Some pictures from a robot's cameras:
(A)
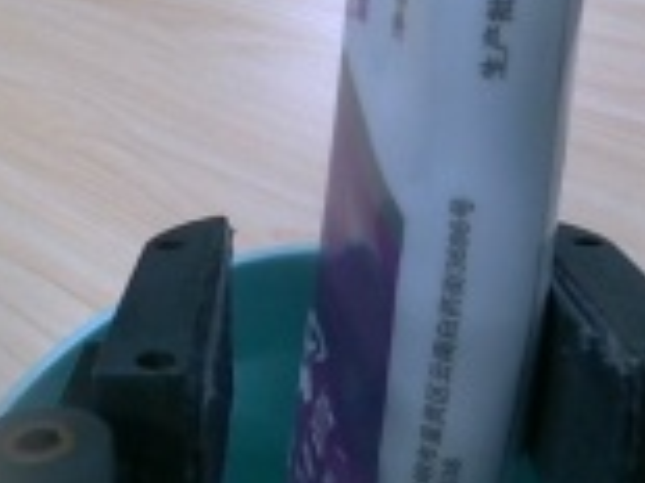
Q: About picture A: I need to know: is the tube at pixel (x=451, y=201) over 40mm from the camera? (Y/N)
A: Y
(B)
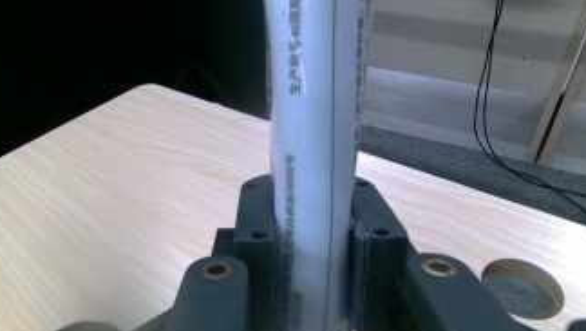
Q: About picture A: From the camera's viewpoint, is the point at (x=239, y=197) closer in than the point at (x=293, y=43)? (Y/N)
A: Y
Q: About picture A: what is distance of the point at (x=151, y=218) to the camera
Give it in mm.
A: 278mm
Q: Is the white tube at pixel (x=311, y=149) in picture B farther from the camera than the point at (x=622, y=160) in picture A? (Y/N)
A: N
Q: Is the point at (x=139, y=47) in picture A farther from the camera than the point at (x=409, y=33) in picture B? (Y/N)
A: N
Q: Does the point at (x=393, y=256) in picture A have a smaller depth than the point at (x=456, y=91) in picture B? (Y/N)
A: Y
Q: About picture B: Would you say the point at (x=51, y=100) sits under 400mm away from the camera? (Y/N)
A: N
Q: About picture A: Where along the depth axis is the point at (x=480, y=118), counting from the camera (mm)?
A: 67mm
